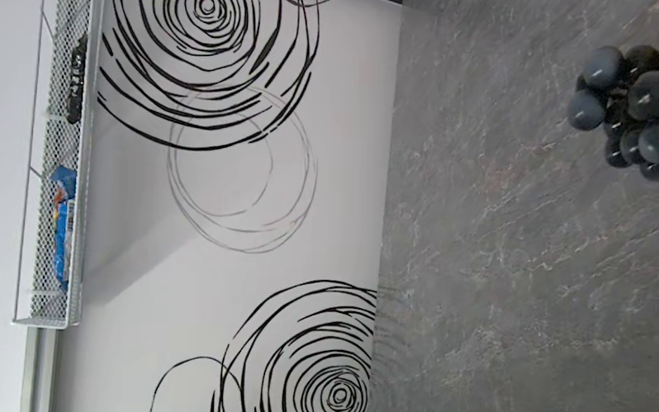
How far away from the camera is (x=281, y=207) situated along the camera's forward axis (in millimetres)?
773

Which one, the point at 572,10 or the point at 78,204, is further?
the point at 78,204

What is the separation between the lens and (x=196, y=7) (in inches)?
31.02

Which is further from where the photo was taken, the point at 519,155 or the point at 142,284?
the point at 142,284

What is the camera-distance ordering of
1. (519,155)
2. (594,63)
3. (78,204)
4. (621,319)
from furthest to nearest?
(78,204) → (519,155) → (621,319) → (594,63)

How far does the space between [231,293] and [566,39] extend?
1.640 ft

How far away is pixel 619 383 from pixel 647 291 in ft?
0.17

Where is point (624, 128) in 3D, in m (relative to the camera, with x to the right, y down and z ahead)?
(0.145, -0.035, 0.268)

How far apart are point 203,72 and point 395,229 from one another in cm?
31.6

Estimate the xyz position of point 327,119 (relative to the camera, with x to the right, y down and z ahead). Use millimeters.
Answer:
(2, -105, 804)

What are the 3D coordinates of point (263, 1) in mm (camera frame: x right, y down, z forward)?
(-80, -244, 810)

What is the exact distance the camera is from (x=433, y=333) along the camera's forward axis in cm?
53.2

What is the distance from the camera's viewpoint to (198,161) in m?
0.76

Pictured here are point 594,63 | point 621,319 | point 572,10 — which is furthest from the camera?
point 572,10

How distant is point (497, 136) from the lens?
0.47 metres

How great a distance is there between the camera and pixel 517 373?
0.39 m

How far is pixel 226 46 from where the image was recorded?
31.07 inches

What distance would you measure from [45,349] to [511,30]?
0.59 metres

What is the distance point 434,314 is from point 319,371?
10.53 inches

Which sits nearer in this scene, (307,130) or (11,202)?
(11,202)

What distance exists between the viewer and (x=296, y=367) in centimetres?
74.5

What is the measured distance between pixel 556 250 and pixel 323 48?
1.726ft

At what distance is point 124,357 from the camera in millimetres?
701
